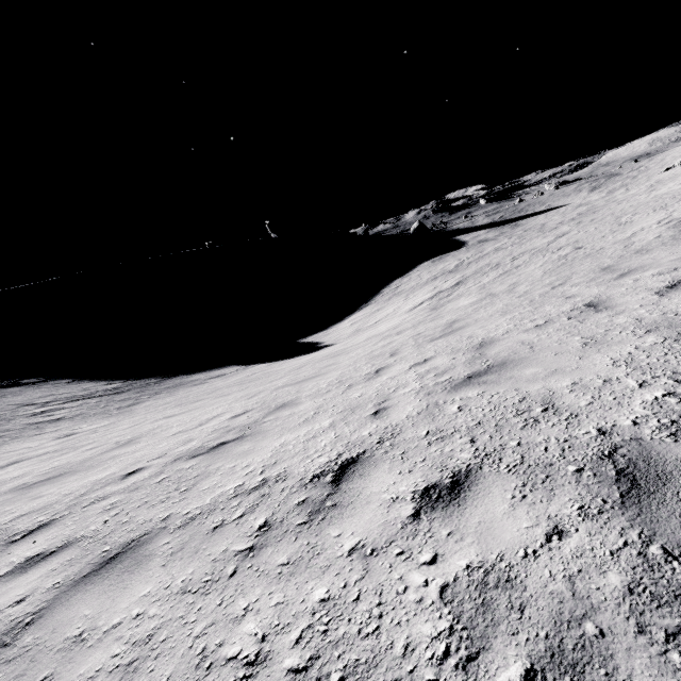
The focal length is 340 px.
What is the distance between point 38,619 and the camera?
2535mm

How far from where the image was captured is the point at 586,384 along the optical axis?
3.41 meters

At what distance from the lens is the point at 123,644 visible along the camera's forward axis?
2084 mm

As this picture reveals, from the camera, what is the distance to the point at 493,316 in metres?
8.69

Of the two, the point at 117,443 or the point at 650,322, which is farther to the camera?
the point at 117,443

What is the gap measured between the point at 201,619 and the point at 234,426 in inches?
184

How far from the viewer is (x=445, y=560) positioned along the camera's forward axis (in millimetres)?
1941

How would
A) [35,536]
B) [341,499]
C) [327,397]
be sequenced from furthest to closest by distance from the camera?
1. [327,397]
2. [35,536]
3. [341,499]

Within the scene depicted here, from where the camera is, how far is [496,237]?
4512 cm

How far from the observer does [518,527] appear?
2002mm

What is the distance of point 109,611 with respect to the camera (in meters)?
2.41

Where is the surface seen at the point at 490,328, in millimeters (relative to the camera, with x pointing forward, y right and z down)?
(7426, 3260, -267)

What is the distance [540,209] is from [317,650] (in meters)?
66.1

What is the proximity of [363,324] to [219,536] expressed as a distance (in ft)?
73.1

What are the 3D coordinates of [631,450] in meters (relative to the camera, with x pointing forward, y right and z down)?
(2.32, 1.98, 0.75)

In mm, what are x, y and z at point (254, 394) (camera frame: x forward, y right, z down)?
(9914, -2494, 1565)

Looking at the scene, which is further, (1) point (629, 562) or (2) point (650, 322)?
(2) point (650, 322)

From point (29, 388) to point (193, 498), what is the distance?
31.7 m

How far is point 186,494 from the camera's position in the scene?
4031mm

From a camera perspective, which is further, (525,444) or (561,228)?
(561,228)

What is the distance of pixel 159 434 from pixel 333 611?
7650 millimetres

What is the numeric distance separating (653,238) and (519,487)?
40.9 ft

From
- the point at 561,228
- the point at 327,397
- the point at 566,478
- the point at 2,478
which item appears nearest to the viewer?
the point at 566,478
